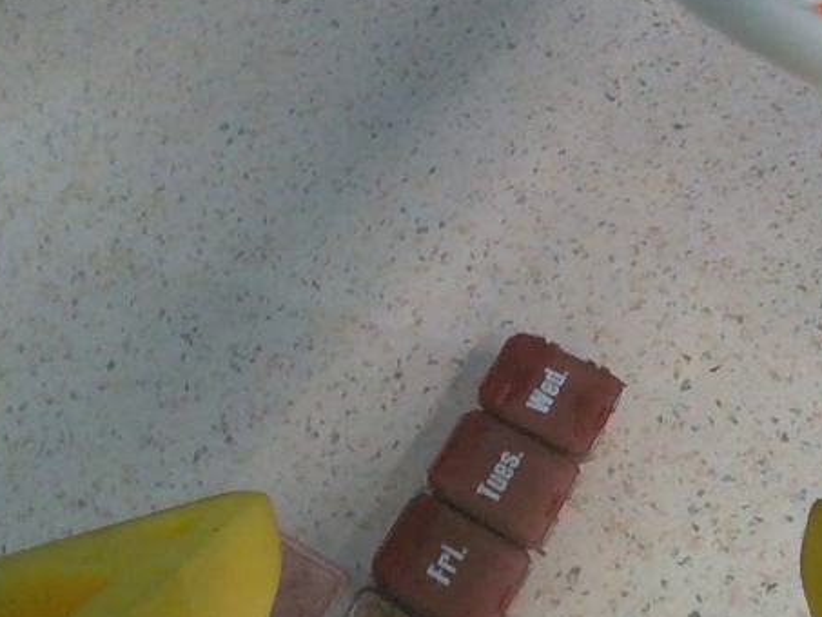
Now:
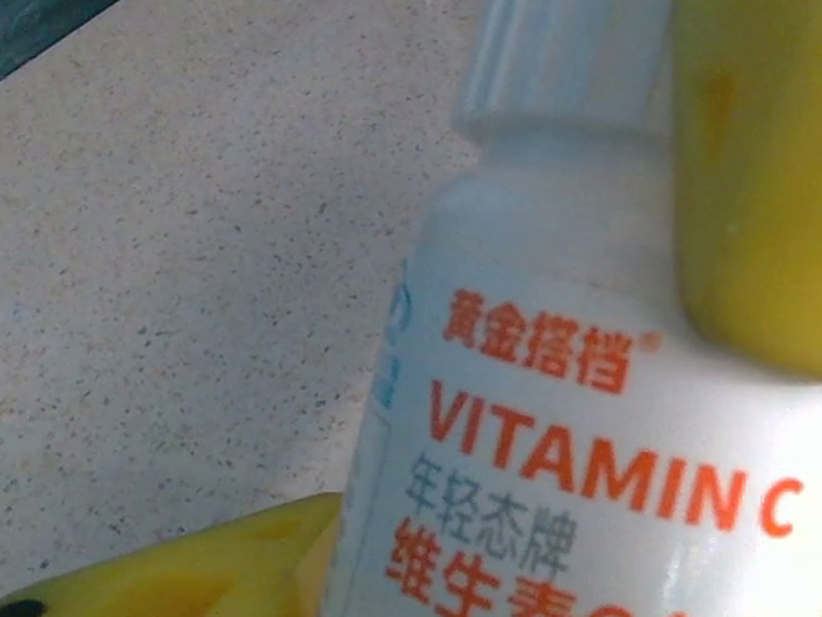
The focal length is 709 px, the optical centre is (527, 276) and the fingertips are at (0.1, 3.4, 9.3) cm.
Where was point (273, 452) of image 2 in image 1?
[364, 278]
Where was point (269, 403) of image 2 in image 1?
[363, 224]
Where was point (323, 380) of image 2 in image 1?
[426, 204]
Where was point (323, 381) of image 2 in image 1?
[426, 206]
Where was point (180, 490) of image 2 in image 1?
[260, 306]
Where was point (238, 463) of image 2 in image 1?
[325, 285]
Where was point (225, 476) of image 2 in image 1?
[310, 297]
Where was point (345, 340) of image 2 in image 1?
[453, 162]
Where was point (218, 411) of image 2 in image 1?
[305, 224]
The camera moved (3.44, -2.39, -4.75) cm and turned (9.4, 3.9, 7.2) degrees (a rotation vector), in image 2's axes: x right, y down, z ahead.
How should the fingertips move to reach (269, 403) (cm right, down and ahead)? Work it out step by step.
Same point in image 1: (363, 224)
Lens distortion: small
Without the rotation = (363, 224) rotated by (-9.4, -3.9, -7.2) degrees = (313, 365)
Shift in x = 313 − 269 = 44 px
Pixels from centre = 313 − 527 = -214 px
Depth = (focal length × move right − pixels from centre × move ahead) / shift = (709 × 3.44 − (-214) × (-4.75)) / 44 = (2438.96 − 1016.5) / 44 = 1422.46 / 44 = 32.3 cm
Right of the camera = (x − centre x) × depth / focal length = (269 − 527) × 32.3 / 709 = -11.8 cm
Down from the camera = (y − centre y) × depth / focal length = (403 − 276) × 32.3 / 709 = 5.8 cm
From the fingertips = (right, down, depth) − fingertips = (-11.8, 5.8, 32.3) − (0.1, 3.4, 9.3) = (-11.9, 2.4, 23.0) cm
Between the fingers? no
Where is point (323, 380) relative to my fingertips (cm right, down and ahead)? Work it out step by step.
Same point in image 1: (426, 204)
Lens distortion: small
Without the rotation = (426, 204) rotated by (-9.4, -3.9, -7.2) degrees = (375, 337)
Shift in x = 375 − 323 = 52 px
Pixels from centre = 375 − 527 = -152 px
Depth = (focal length × move right − pixels from centre × move ahead) / shift = (709 × 3.44 − (-152) × (-4.75)) / 52 = (2438.96 − 722) / 52 = 1716.96 / 52 = 33.0 cm
Right of the camera = (x − centre x) × depth / focal length = (323 − 527) × 33.0 / 709 = -9.5 cm
Down from the camera = (y − centre y) × depth / focal length = (380 − 276) × 33.0 / 709 = 4.8 cm
From the fingertips = (right, down, depth) − fingertips = (-9.5, 4.8, 33.0) − (0.1, 3.4, 9.3) = (-9.6, 1.4, 23.7) cm
Between the fingers? no
